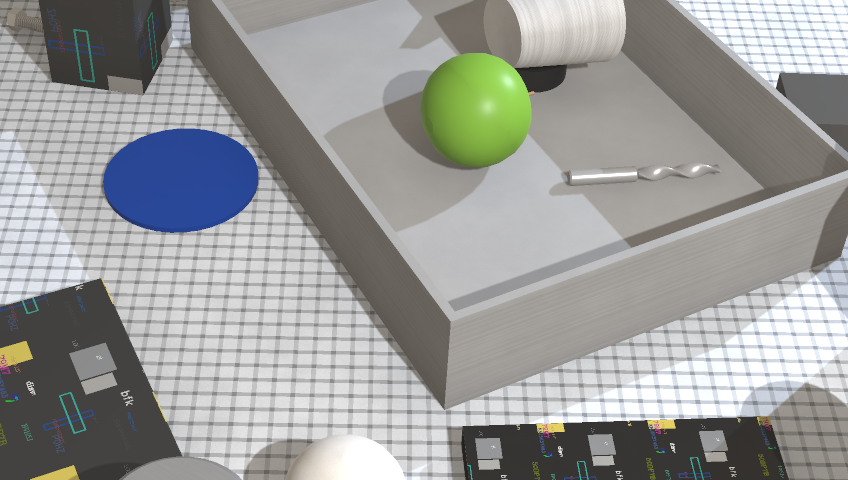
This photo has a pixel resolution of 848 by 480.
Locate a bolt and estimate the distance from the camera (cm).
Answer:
[23, 21], 112.1 cm

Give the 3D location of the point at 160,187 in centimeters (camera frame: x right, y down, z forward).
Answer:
(-17.8, -3.5, 99.8)

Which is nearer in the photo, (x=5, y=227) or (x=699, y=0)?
(x=5, y=227)

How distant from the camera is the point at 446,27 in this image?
3.773ft

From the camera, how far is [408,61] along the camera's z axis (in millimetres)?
1116

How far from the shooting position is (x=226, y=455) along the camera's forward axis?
0.838 meters

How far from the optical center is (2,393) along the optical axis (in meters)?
0.807

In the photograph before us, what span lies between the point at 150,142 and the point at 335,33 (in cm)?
18.6

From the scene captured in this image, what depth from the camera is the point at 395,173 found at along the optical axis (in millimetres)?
1020

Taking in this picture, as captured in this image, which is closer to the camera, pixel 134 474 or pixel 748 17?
pixel 134 474

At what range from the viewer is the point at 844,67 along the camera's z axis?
3.730 feet

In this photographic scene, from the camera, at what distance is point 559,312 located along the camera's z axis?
0.863 meters

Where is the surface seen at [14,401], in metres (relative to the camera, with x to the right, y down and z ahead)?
(-0.222, 0.088, 0.803)

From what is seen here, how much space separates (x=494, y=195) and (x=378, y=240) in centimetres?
14.9

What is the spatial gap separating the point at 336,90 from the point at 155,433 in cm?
37.3

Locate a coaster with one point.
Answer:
(180,180)

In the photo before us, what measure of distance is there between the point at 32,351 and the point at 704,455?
382 millimetres

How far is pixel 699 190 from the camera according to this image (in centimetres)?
101.9

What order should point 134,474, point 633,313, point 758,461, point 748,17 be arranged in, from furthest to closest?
point 748,17
point 633,313
point 758,461
point 134,474
